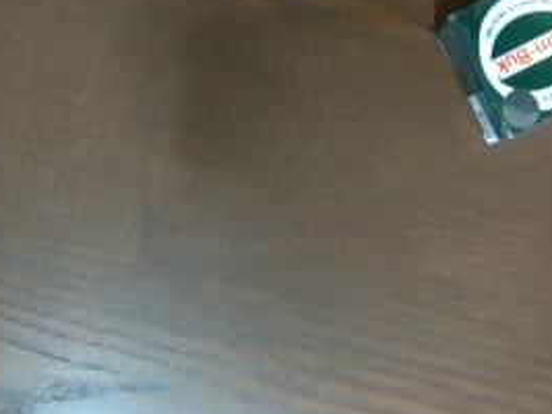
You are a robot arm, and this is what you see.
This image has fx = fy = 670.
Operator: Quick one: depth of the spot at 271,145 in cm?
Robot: 31.2
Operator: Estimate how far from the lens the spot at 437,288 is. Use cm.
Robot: 32.1
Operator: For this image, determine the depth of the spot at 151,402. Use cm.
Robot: 30.2
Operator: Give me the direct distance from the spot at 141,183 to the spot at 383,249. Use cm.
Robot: 11.6
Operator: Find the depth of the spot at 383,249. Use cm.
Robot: 31.8
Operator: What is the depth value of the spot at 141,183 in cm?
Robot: 30.4
